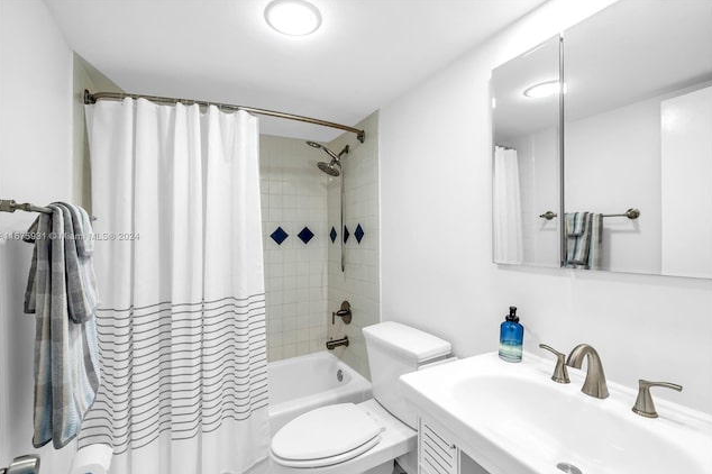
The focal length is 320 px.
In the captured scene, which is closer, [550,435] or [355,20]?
[550,435]

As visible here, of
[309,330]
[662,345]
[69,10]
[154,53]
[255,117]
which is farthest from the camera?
[309,330]

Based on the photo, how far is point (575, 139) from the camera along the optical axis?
105cm

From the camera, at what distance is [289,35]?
1301 mm

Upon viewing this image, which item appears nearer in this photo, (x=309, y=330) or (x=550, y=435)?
(x=550, y=435)

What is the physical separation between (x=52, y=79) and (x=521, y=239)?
1.89 meters

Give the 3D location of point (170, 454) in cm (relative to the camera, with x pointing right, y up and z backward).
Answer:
(-90, -105, -153)

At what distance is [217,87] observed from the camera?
1.75 m

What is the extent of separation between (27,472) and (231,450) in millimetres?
1334

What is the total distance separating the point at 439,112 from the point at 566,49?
1.93 feet

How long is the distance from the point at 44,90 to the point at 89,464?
1.25 meters

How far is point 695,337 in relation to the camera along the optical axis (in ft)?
2.71

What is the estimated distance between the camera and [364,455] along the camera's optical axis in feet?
4.46

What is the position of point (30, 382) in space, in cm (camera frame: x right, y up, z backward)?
(-107, -48, -104)

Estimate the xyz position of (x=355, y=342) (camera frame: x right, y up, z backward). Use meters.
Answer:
(0.00, -0.78, -2.33)

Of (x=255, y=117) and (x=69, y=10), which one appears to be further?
(x=255, y=117)

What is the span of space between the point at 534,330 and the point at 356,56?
1.39 metres

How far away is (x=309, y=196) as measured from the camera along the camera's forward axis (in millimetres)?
2741

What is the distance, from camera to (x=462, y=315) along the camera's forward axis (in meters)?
1.47

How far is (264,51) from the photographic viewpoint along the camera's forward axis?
1.41 m

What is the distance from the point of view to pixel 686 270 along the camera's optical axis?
2.73 ft

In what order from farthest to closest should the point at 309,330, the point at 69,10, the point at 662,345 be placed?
the point at 309,330
the point at 69,10
the point at 662,345

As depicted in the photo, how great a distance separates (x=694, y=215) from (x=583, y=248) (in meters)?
0.27
